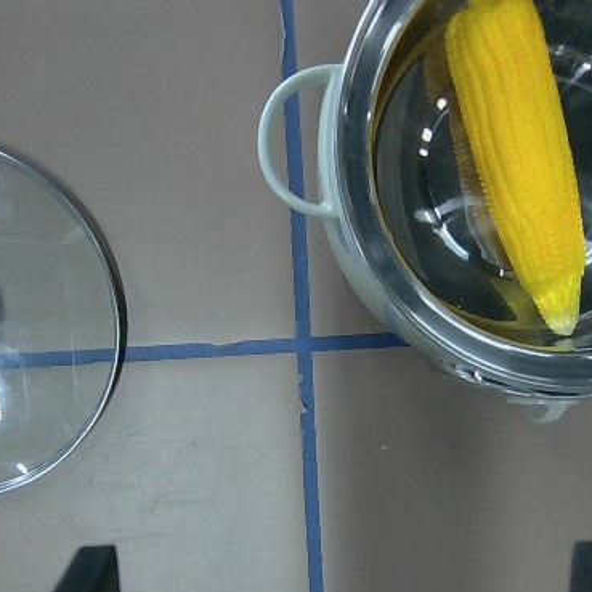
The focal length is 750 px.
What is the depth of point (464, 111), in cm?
40.3
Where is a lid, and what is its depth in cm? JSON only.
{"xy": [21, 241], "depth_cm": 49.0}
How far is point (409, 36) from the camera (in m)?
0.363
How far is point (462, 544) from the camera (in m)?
0.519
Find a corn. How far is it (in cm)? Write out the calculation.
Location: (517, 153)
Edge pixels: (479, 178), (571, 155)
Size in the image = sqrt((571 - 479)**2 + (178 - 155)**2) = 95 px
Physical size ~ 4.8 cm
Depth = focal length * physical size / size in the image = 750 * 4.8 / 95 = 37.9 cm
